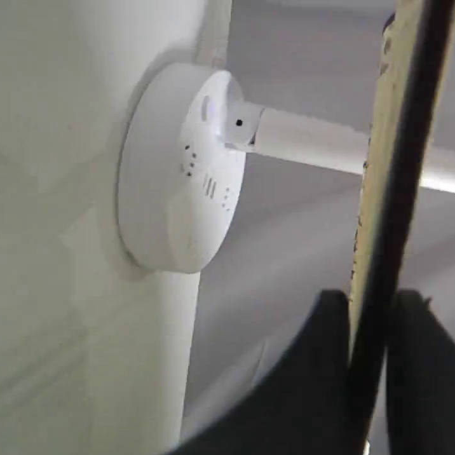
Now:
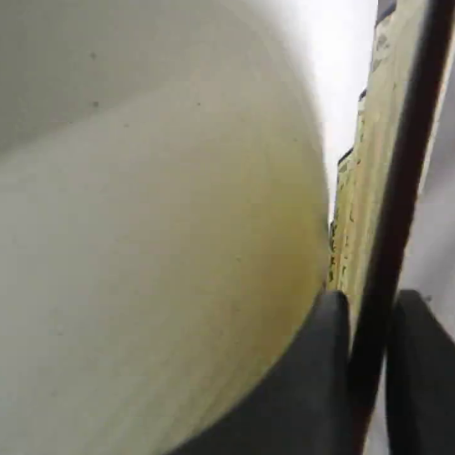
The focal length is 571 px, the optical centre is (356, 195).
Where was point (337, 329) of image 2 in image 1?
on the gripper
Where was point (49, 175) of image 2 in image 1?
out of view
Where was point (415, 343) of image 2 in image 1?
on the gripper
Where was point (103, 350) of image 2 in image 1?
out of view
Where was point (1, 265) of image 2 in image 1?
out of view
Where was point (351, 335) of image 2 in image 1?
on the gripper
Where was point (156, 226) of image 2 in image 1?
out of view
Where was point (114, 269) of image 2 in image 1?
out of view
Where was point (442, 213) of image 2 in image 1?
hidden
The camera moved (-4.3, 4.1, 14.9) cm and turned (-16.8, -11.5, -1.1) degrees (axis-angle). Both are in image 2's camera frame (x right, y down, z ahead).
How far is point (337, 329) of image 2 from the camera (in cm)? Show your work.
Match in image 1: it moves with the camera, so can't triangulate
Depth: about 9.7 cm
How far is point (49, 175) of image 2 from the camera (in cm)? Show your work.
Match in image 1: out of view, so can't triangulate
Depth: about 14.0 cm
